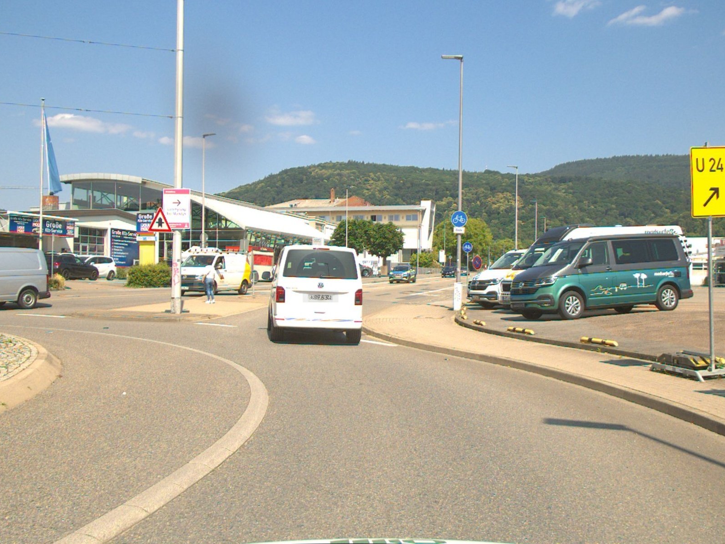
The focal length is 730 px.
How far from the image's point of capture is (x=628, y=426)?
7.49 m

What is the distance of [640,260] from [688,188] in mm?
9393

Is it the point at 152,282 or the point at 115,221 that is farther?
the point at 115,221

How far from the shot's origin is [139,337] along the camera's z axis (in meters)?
14.9

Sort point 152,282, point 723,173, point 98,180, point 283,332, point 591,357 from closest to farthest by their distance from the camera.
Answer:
point 723,173
point 591,357
point 283,332
point 152,282
point 98,180

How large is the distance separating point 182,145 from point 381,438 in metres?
18.0

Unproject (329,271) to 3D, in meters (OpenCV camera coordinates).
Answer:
(-0.67, 0.00, 14.53)

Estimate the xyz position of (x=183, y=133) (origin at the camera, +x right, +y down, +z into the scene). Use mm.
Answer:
(-5619, -4138, 22891)

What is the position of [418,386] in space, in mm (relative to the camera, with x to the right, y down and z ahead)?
(745, 1448, 9718)

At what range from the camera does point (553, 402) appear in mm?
8760

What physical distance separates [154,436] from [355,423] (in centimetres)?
192

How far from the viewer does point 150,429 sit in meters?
6.45

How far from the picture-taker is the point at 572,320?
57.5 feet

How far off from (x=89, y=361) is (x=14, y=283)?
49.7 feet

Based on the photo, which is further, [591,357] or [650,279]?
[650,279]

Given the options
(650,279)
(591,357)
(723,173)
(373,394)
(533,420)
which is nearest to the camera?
(533,420)

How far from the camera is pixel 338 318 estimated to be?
14505 mm

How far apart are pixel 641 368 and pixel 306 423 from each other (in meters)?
6.05

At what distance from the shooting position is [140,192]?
75.9 m

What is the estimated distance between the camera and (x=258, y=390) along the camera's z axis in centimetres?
852

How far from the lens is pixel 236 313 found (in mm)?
24897

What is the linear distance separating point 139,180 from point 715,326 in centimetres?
6836

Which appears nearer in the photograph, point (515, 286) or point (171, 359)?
point (171, 359)
